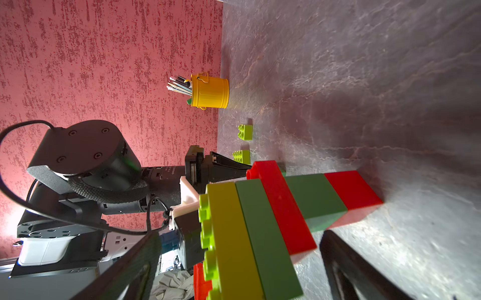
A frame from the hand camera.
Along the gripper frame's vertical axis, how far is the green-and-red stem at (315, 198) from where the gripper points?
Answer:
up 0.001 m
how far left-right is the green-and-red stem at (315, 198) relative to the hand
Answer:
right 0.056 m
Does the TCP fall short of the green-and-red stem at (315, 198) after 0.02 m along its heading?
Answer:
yep
